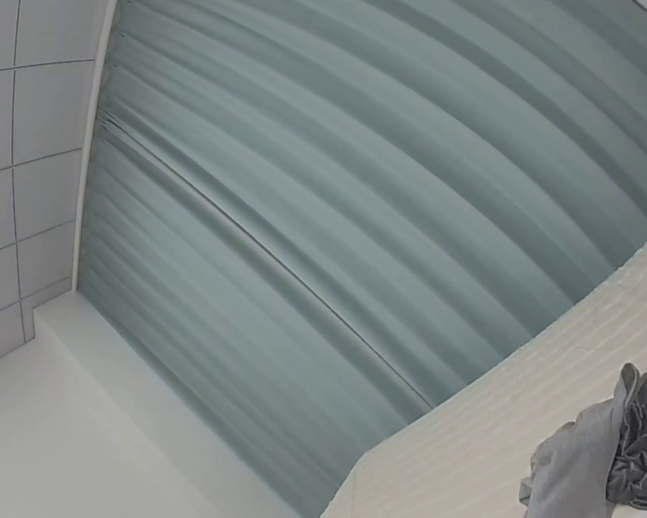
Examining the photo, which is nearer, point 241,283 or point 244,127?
point 244,127

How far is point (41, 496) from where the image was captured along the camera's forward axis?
6.922 ft

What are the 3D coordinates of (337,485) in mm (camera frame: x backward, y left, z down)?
(-2342, -138, 1420)

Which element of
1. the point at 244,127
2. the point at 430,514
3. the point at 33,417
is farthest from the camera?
the point at 33,417

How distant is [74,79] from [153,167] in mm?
721

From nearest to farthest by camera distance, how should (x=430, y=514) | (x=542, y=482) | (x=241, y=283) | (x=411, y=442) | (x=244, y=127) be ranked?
(x=542, y=482) → (x=430, y=514) → (x=411, y=442) → (x=244, y=127) → (x=241, y=283)

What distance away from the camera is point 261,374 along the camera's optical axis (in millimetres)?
2376

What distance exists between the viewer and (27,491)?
2.079 m

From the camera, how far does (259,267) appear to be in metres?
2.132

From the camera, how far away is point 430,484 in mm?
955

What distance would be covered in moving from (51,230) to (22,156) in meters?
0.720

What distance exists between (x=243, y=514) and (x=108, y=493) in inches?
42.31

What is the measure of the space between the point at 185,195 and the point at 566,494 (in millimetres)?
2180

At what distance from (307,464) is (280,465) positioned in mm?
263

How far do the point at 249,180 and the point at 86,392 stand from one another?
7.338 feet

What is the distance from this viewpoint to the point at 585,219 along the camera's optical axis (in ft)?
4.481

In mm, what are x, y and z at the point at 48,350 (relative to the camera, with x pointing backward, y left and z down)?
(-2934, 2379, 680)

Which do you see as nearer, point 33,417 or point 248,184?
point 248,184

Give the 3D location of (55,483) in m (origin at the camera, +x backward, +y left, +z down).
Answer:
(-2.226, 1.969, 1.578)

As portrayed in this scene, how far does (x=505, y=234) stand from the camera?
1.519m

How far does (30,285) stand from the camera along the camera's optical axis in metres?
2.677

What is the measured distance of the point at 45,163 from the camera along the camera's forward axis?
2241 mm

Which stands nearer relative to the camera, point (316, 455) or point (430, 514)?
point (430, 514)
